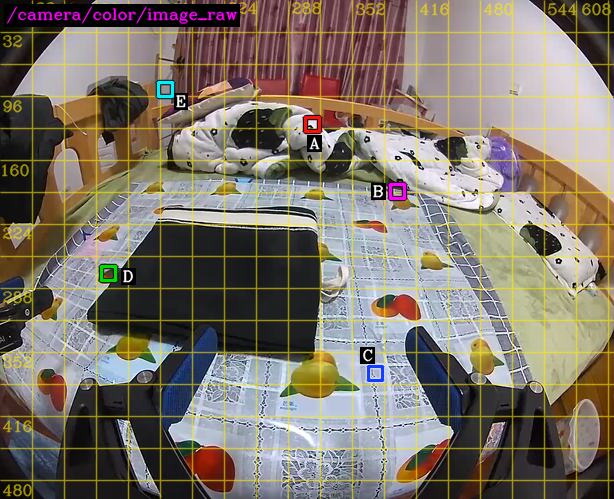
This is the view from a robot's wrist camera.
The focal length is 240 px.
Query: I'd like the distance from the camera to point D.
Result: about 32.4 centimeters
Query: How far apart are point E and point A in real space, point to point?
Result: about 230.9 centimeters
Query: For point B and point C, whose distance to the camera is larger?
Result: point B
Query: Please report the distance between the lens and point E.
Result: about 163.0 centimeters
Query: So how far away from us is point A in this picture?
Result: about 62.1 centimeters
